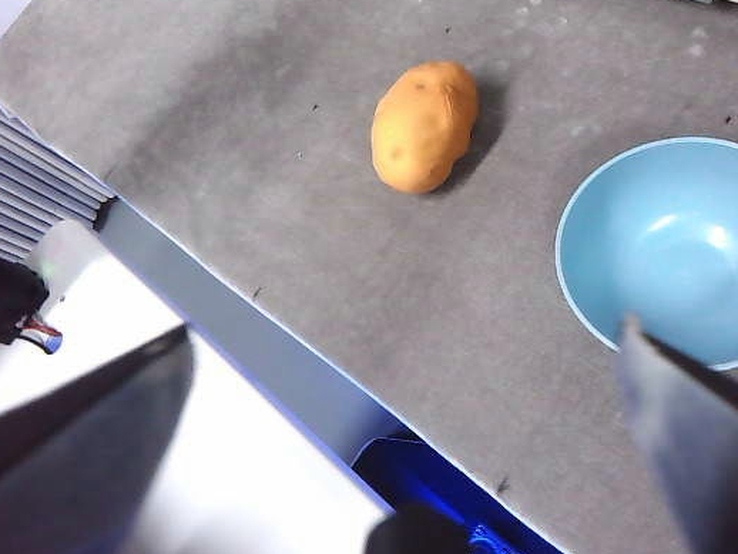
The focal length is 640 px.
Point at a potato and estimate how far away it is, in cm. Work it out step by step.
Pixel: (426, 117)
Edges: (404, 190), (441, 62)
Span in the image = sqrt((441 - 404)**2 + (190 - 62)**2) = 133 px
Physical span ~ 8.9 cm
Depth = focal length * physical span / span in the image = 640 * 8.9 / 133 = 42.8 cm
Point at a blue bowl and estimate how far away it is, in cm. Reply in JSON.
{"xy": [695, 235], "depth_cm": 36.4}
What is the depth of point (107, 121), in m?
0.623
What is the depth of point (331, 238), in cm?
46.4
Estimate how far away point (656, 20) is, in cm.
43.4
